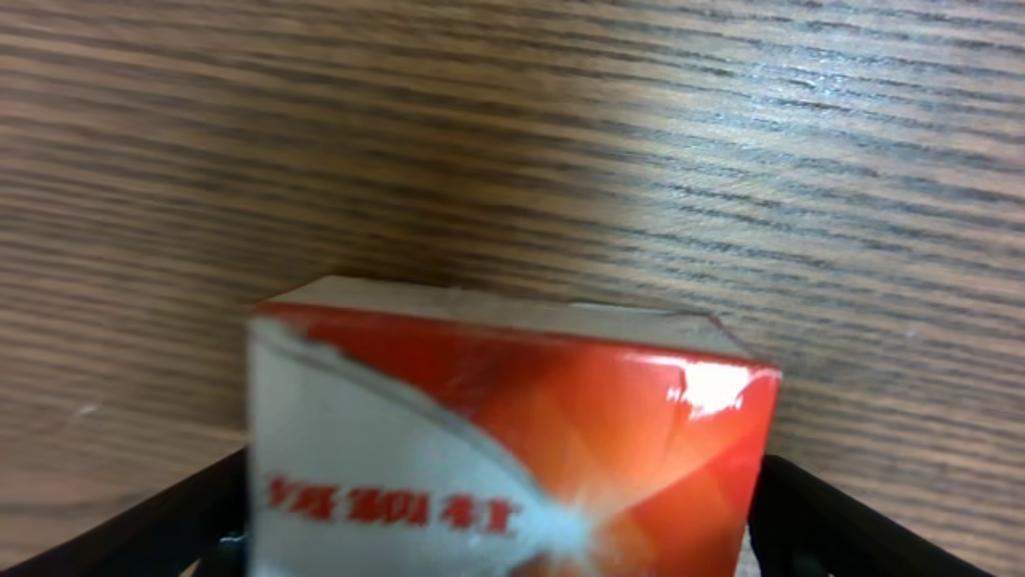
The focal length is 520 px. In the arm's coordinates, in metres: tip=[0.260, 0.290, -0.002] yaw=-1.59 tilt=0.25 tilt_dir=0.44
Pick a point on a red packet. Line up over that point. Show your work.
Red packet: at (500, 435)
Spot straight below the gripper: (508, 473)
Offset right in the image ≈ 0.002 m
Offset up in the image ≈ 0.020 m
Image right, in the arm's axes = (cos(yaw), sin(yaw)) = (cos(-1.59), sin(-1.59)) = (-0.019, -1.000)
Image up, in the arm's axes = (-sin(yaw), cos(yaw)) = (1.000, -0.019)
Move = offset right · image right + offset up · image up = 0.002 · (-0.019, -1.000) + 0.020 · (1.000, -0.019) = (0.020, -0.002) m
Goal = tip + move = (0.260, 0.290) + (0.020, -0.002) = (0.280, 0.288) m
Distance to move = √(0.020² + (-0.002)²) = 0.02010 m
Lined up before the move (within 0.02 m)? 0.02010 ≥ 0.02, so no
